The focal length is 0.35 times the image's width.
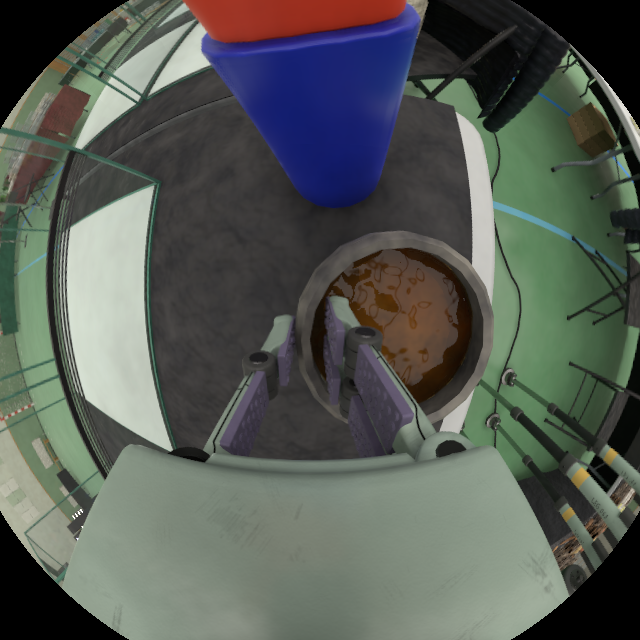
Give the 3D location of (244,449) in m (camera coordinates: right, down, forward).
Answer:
(-0.025, 0.043, 0.063)

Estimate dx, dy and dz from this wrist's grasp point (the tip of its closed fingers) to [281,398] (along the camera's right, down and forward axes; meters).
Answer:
(-0.034, 0.068, 0.090)

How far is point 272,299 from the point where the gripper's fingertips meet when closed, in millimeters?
89

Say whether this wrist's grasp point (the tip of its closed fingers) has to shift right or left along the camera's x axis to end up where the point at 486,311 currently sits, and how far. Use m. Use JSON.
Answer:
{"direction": "right", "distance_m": 0.106}

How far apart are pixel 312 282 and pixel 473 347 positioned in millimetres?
118

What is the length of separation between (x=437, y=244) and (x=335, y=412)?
11.5 centimetres

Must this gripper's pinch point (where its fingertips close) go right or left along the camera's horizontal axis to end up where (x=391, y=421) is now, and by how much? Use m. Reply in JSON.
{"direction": "right", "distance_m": 0.025}

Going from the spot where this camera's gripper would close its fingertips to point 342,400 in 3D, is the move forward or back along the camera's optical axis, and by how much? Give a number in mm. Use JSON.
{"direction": "back", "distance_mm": 28}

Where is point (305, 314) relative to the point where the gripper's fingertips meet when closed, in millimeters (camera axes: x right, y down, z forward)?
(-2, -16, -8)

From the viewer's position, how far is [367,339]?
8.5 centimetres

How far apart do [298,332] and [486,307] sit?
11.4cm

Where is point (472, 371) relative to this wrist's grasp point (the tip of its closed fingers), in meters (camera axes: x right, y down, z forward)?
(0.105, 0.021, -0.010)

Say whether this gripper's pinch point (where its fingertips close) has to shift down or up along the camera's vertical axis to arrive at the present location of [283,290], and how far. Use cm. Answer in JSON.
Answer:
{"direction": "up", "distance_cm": 3.9}

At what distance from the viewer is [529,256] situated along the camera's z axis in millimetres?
764

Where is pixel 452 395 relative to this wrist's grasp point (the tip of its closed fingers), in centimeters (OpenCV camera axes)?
(9.4, 3.8, -0.3)

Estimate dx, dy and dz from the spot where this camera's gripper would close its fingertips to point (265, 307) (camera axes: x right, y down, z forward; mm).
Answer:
(-45, -24, 76)

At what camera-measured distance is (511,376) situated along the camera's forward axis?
2.702 feet

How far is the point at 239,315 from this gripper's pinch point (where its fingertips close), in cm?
11.1

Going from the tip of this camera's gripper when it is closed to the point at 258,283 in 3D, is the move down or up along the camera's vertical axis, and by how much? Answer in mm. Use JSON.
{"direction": "up", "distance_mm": 47}

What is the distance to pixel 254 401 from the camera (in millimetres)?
75
